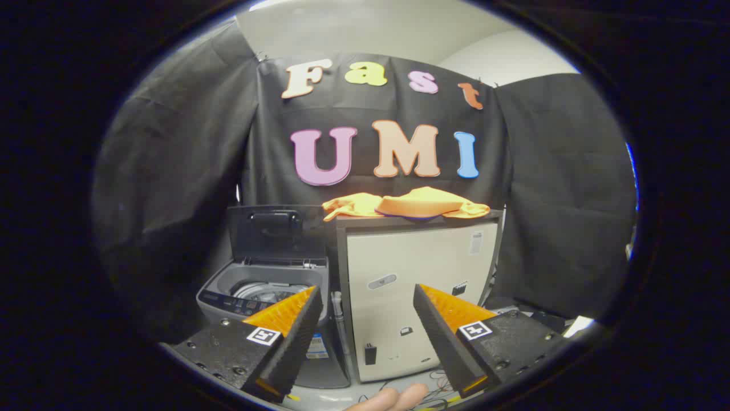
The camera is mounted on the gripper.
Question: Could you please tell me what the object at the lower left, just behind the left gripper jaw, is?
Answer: A top-loading washing machine

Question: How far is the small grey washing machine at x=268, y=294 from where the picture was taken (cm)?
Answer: 49.5 cm.

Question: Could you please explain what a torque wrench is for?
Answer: A torque wrench is used to tighten a bolt or nut to a set torque.

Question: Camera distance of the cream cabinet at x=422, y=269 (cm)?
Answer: 35.8 cm.

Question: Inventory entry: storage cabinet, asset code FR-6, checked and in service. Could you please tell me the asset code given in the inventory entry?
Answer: FR-6

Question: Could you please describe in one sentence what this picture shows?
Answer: A fisheye view from between two gripper jaws shows an open top-loading washing machine and a pale cabinet with orange cloth on top, in front of a black curtain with colourful letters.

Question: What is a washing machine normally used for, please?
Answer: Washing clothes

